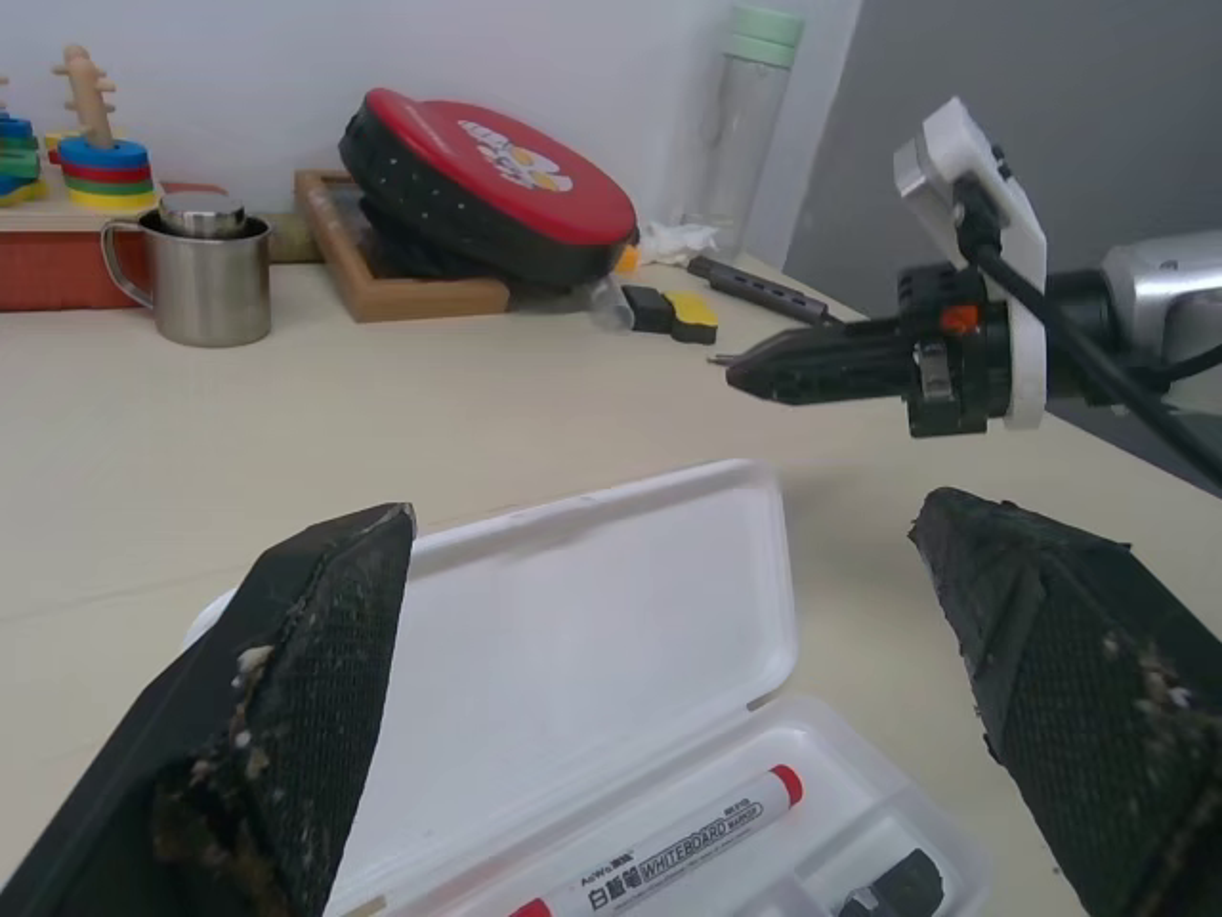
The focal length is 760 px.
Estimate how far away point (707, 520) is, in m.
0.26
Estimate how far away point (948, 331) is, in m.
0.27
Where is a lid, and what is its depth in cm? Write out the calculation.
Position in the image: (485, 151)
Endpoints: (381, 90), (628, 234)
Size in pixels = sqrt((628 - 381)^2 + (234 - 90)^2) = 286 px
Actual size: about 20.9 cm
Depth = focal length * actual size / size in pixels = 760 * 20.9 / 286 = 55.5 cm
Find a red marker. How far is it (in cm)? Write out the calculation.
Position in the image: (652, 864)
Endpoints: (650, 837), (673, 879)
Size in pixels = sqrt((673 - 650)^2 + (879 - 837)^2) = 48 px
Actual size: about 1.4 cm
Depth = focal length * actual size / size in pixels = 760 * 1.4 / 48 = 22.2 cm
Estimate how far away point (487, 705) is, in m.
0.21
